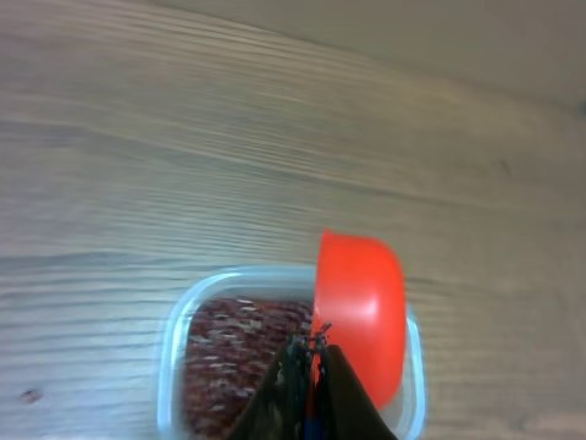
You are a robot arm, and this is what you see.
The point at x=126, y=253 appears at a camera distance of 30.3 centimetres.
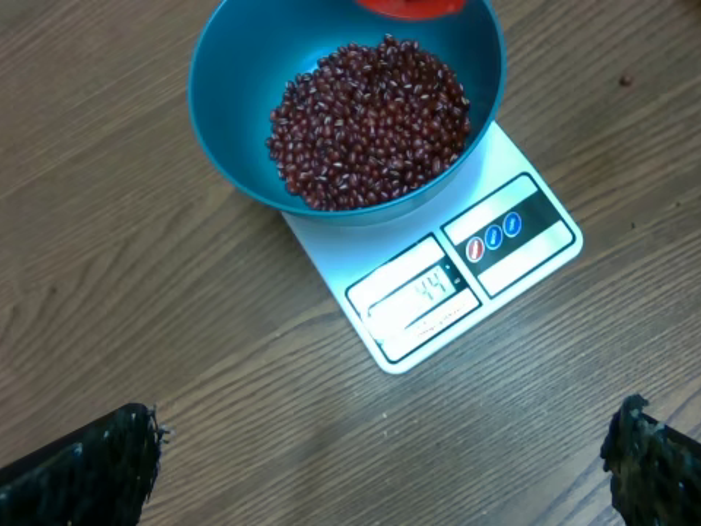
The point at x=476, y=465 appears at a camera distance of 27.8 centimetres.
